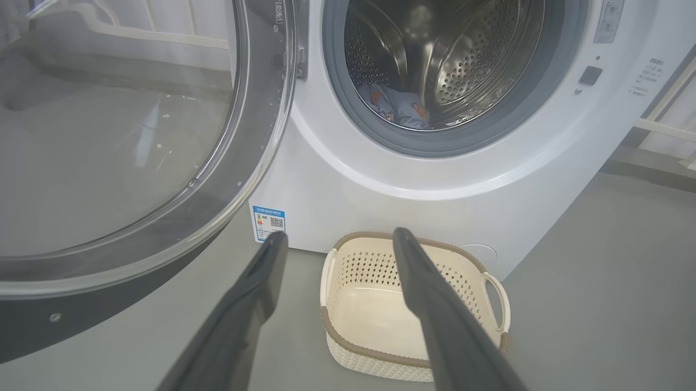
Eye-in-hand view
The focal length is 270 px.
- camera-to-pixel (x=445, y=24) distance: 57.8 cm
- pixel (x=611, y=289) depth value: 59.4 cm
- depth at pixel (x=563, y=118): 35.8 cm
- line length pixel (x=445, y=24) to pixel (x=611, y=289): 72.5 cm
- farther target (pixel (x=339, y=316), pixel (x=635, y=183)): pixel (x=635, y=183)
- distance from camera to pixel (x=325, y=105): 38.1 cm
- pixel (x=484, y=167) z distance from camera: 41.8 cm
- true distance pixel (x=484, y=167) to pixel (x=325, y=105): 26.5 cm
